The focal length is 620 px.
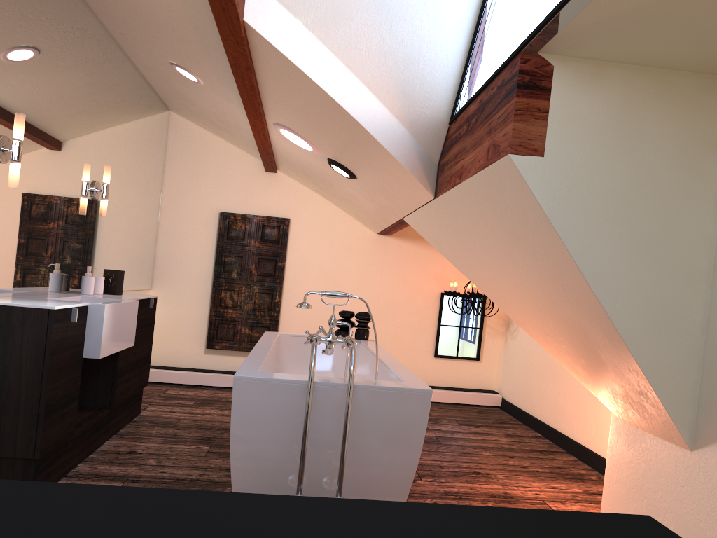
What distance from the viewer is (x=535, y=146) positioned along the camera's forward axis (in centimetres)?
218

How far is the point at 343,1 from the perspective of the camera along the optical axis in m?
2.69

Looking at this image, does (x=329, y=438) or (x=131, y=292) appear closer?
(x=329, y=438)

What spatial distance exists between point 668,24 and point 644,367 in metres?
1.14

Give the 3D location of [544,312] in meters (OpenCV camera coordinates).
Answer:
(0.84, 0.09, 2.82)

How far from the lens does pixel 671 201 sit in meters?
2.22

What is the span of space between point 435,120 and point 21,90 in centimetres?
198

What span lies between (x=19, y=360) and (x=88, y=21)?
2.14 metres

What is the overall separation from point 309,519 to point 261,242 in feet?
17.0

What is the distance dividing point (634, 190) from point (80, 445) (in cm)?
285

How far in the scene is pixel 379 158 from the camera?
334cm

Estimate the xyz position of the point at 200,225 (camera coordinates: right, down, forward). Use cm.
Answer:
(-148, -64, 580)

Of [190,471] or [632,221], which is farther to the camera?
[190,471]

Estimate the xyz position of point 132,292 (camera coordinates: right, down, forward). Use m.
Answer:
(-1.88, -0.01, 5.17)

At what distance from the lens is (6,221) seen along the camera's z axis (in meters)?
2.85

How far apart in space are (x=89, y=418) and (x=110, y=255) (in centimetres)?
148

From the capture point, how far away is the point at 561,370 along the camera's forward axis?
4.69 meters

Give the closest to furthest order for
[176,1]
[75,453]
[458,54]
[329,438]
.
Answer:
[329,438], [176,1], [458,54], [75,453]

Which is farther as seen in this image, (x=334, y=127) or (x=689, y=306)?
(x=334, y=127)

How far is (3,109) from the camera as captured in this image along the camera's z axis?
2.74 meters

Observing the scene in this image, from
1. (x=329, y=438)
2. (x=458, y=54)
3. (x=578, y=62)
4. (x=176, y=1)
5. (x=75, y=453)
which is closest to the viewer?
(x=578, y=62)

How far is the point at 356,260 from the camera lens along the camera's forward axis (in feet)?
19.5

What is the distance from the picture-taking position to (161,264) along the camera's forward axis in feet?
18.9
